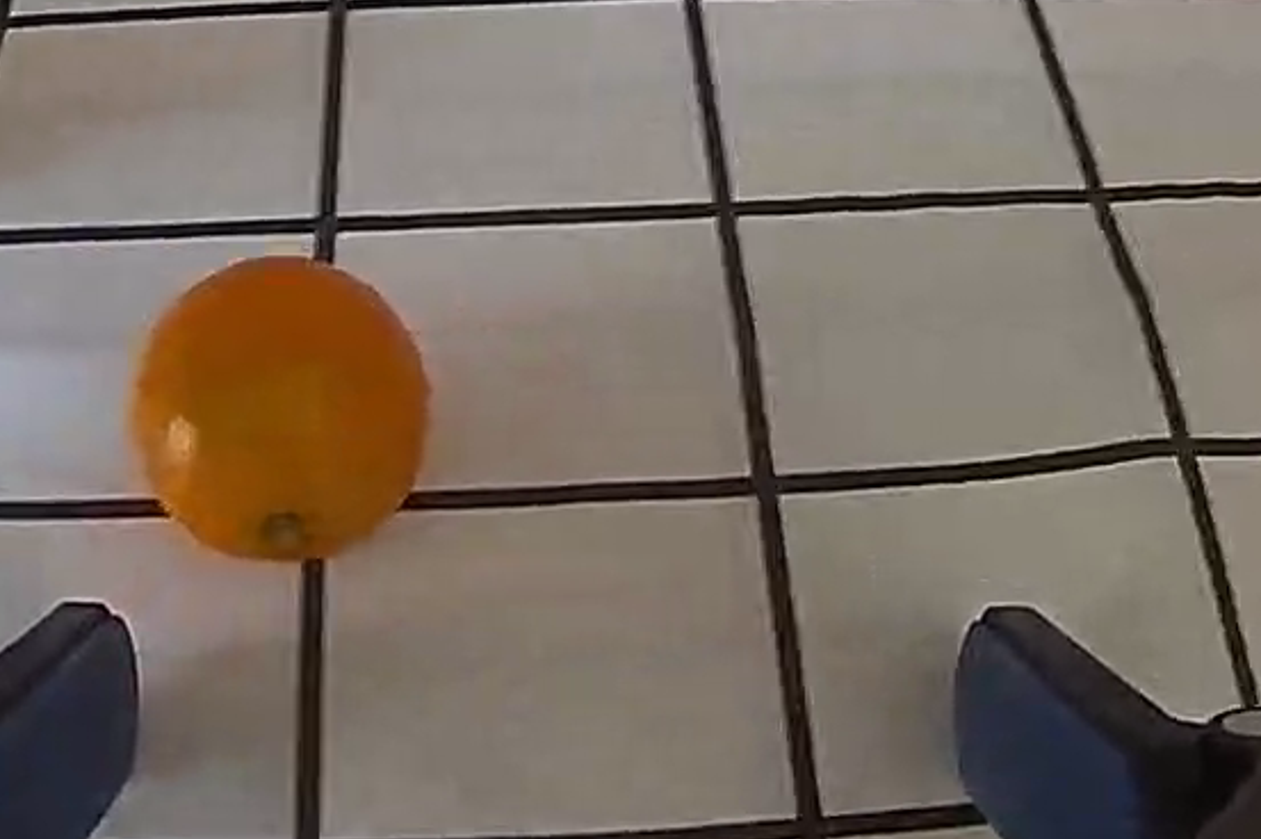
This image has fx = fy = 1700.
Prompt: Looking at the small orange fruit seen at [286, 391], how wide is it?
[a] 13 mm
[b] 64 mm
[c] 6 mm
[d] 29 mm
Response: [d] 29 mm

